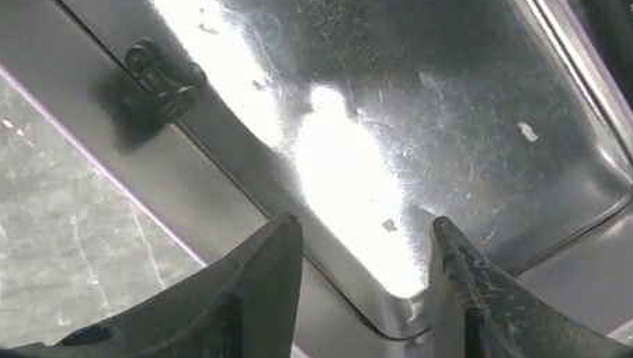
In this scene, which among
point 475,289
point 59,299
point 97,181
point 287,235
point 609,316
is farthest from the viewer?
point 59,299

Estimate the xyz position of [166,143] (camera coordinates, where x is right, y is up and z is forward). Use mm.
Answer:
(-44, 11, 189)

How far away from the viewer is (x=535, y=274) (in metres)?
0.220

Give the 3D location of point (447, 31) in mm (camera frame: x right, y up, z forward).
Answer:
(41, 46, 184)

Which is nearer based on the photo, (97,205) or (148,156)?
(148,156)

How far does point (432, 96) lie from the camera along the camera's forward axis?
194 millimetres

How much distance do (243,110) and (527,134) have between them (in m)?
0.095

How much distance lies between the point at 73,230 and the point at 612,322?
18.3 cm

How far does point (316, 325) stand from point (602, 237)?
10.8cm

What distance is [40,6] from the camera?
0.570ft

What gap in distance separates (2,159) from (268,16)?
0.102m

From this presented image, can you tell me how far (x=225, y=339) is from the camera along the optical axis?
0.083 meters

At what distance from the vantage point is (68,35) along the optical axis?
178 mm

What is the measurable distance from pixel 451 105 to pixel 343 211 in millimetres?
53

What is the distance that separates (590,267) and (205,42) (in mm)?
151

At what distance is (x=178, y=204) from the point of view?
0.572 ft

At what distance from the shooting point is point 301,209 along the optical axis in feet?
0.707

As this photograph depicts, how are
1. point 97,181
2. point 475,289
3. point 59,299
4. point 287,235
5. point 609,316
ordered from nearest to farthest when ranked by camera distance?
point 475,289, point 287,235, point 609,316, point 97,181, point 59,299

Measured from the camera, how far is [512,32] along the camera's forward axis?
7.22 inches

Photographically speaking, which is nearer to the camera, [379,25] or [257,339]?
[257,339]

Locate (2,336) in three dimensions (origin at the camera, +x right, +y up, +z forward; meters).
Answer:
(-0.118, -0.059, 0.247)

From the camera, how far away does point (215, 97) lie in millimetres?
198
